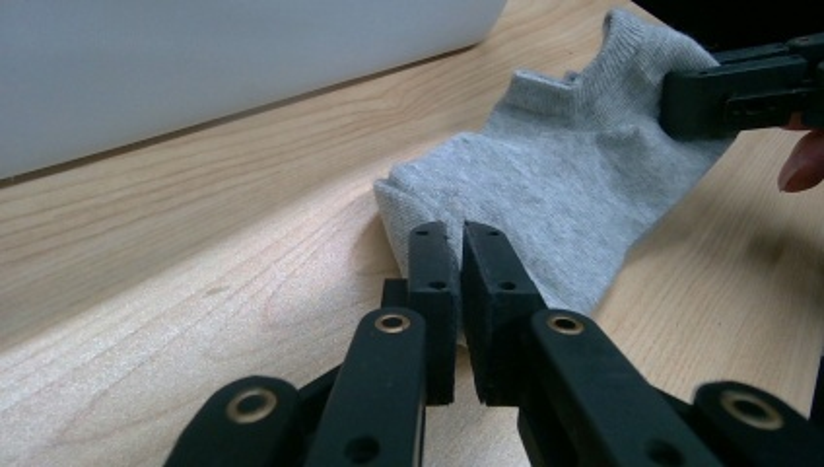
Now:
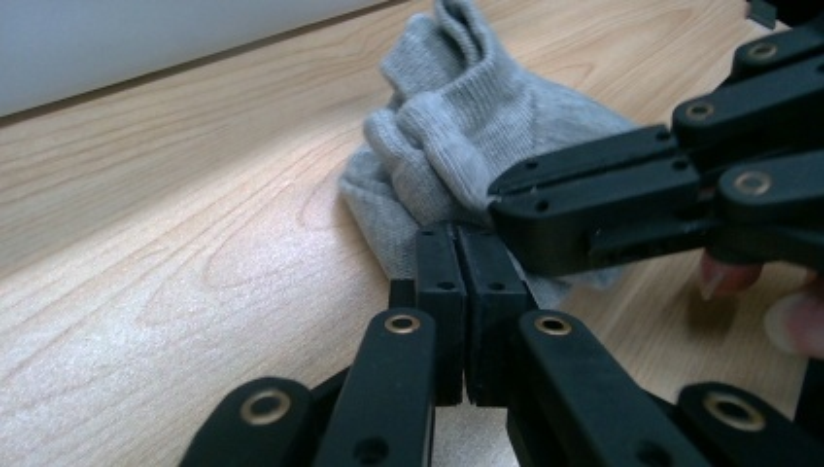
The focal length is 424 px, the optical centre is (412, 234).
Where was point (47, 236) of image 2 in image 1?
[123, 270]
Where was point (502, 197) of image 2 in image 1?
moved
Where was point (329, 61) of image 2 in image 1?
[370, 113]
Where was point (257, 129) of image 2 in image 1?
[309, 175]
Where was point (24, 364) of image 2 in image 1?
[105, 393]
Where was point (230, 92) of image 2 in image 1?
[283, 139]
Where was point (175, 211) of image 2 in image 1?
[238, 250]
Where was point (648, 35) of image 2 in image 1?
hidden
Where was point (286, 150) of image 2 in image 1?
[335, 197]
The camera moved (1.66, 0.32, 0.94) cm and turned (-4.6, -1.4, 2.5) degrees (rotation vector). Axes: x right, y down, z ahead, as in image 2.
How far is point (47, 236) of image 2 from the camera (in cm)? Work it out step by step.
In image 1: (123, 270)
Lens distortion: small
With the camera's turn undone = (123, 270) rotated by (4.6, 1.4, -2.5) degrees = (140, 248)
Shift in x = 140 − 47 = 93 px
Pixels from centre = 140 − 412 = -272 px
Depth = (focal length × move right − pixels from centre × move ahead) ÷ shift = (424 × 1.66 − (-272) × 0.94) ÷ 93 = (703.84 − (-255.68)) ÷ 93 = 959.52 ÷ 93 = 10.3 cm
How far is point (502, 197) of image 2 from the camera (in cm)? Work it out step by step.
In image 1: it moved, so can't triangulate
Estimated depth ≈ 8.6 cm
